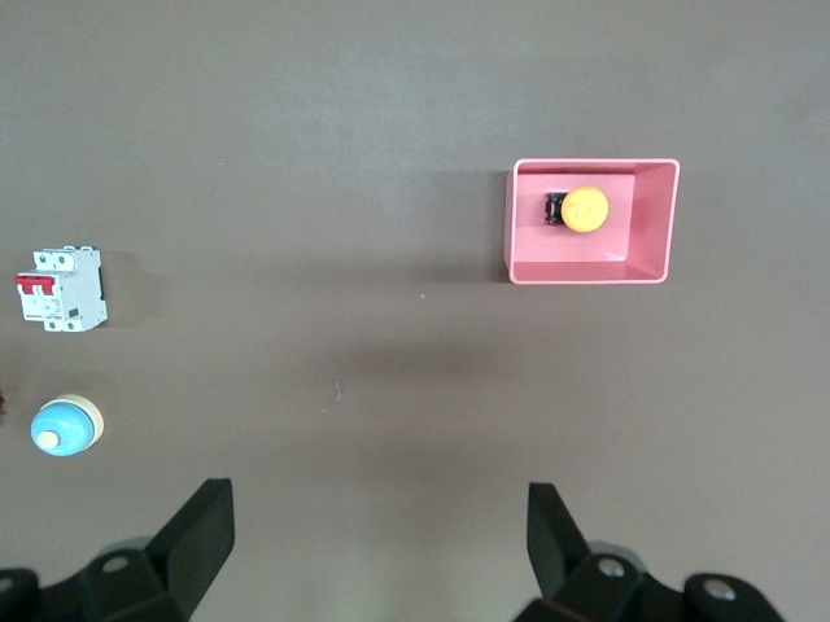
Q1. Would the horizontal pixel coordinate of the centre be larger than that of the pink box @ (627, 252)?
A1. No

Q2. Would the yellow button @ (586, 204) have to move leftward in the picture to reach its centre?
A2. Yes

